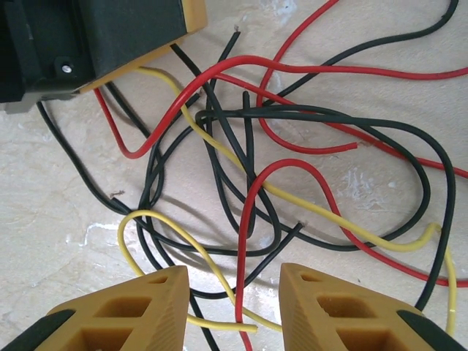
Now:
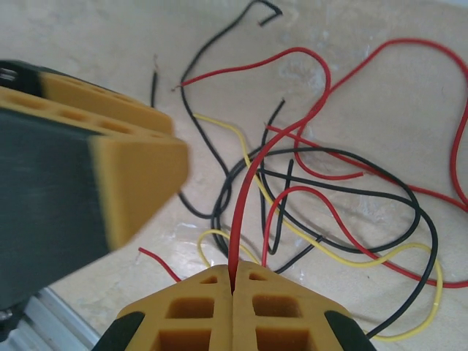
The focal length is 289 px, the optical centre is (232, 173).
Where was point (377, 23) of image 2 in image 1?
out of view
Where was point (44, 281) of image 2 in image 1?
moved
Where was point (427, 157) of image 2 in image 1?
[439, 117]
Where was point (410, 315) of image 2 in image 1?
hidden
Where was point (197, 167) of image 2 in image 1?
[110, 139]
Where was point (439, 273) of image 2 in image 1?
[450, 272]
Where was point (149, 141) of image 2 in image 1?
moved
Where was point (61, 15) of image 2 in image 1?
out of view
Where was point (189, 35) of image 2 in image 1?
out of view
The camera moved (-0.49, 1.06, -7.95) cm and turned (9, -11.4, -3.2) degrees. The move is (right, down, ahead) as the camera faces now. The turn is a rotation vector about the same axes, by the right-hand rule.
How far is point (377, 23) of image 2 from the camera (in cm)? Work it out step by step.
Same point in image 1: out of view, so can't triangulate
Depth ≈ 22.7 cm
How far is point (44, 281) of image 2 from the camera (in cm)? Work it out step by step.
Same point in image 1: it moved, so can't triangulate
Depth ≈ 8.1 cm
